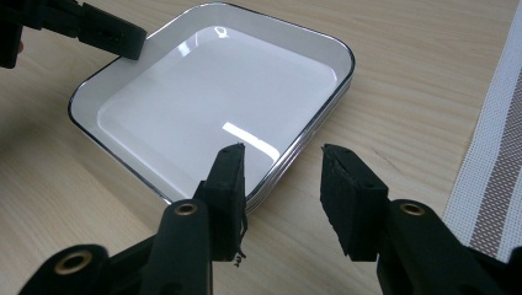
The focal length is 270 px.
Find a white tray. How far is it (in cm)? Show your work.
Pixel: (238, 78)
Edge pixels: (142, 179), (269, 17)
Span in the image = sqrt((269 - 142)**2 + (179 - 17)**2) = 206 px
Actual span ~ 15.4 cm
Distance from the camera = focal length * actual span / span in the image = 270 * 15.4 / 206 = 20.2 cm
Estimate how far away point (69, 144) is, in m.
0.198
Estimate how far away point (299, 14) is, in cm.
26.3
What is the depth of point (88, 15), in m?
0.167
